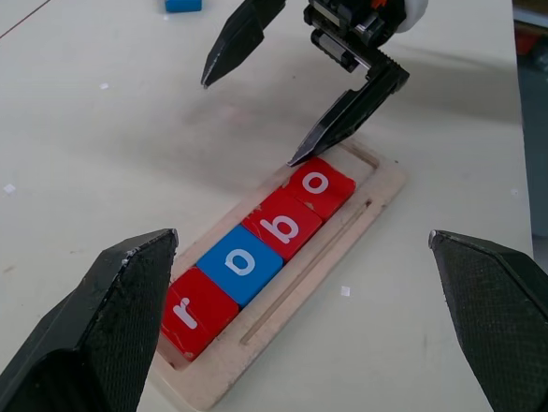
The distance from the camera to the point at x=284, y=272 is 0.18 metres.
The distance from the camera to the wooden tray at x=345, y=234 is 0.20 metres.
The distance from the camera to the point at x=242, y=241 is 0.18 metres.
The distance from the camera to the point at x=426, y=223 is 0.21 metres.
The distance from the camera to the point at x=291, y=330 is 0.17 metres.
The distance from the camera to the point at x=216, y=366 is 0.16 metres.
